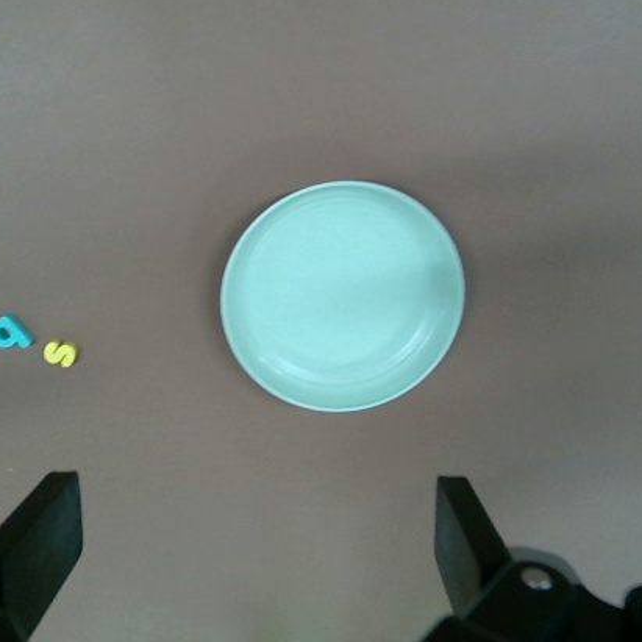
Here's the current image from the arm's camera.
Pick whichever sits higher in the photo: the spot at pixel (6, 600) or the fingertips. The fingertips are higher in the photo.
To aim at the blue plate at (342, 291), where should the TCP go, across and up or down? Right by 47 millimetres, up by 1 millimetre.
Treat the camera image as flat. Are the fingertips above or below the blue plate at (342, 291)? In the camera image, the fingertips are below the blue plate at (342, 291).
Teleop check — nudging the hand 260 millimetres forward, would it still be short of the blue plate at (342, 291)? Yes.
